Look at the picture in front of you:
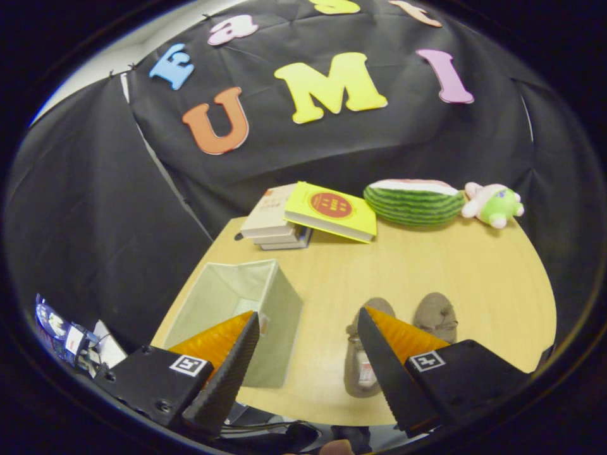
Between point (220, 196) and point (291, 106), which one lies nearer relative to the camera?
point (291, 106)

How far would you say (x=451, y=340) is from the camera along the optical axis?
0.21 m

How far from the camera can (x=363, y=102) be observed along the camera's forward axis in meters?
0.58

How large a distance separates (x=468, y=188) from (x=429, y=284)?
451 mm

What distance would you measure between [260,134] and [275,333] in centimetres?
78.7

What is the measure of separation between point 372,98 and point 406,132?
0.18 metres

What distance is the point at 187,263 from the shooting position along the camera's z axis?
114.2 centimetres

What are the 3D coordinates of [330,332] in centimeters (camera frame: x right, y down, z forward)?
(5.4, 24.3, 36.6)

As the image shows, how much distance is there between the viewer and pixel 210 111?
0.72 meters

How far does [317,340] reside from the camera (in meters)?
0.36

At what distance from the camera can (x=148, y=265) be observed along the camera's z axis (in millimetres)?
923

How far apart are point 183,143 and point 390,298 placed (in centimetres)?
113.5

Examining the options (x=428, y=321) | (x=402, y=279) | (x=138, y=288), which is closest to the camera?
(x=428, y=321)

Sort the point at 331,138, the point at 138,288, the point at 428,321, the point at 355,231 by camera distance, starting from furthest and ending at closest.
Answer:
the point at 138,288 > the point at 331,138 > the point at 355,231 > the point at 428,321

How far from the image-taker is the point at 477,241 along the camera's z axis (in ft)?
1.36

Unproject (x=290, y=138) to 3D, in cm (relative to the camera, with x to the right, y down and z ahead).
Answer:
(-5.1, -39.8, 73.4)

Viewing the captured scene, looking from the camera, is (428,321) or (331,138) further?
(331,138)

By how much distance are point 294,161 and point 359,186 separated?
0.921ft

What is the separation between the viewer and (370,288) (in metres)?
0.43

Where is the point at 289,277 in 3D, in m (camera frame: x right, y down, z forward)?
(-0.039, 0.156, 0.554)

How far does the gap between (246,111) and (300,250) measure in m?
0.67

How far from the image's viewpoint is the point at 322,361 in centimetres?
31.0

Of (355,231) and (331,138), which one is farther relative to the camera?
(331,138)
